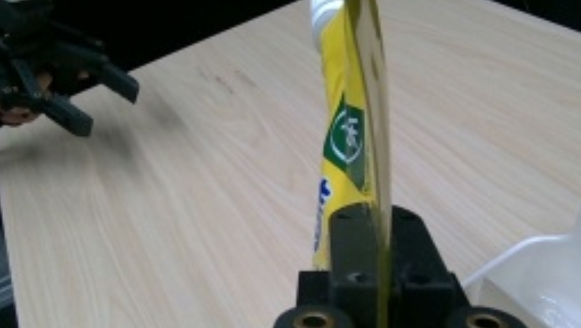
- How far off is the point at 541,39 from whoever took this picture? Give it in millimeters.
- 529 millimeters
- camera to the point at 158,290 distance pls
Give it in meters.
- 0.375 meters
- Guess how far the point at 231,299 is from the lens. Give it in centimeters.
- 35.4 centimeters
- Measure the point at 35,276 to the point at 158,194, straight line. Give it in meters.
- 0.121 meters
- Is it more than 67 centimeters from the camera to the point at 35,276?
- nope
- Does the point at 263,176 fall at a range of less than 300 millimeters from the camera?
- nope
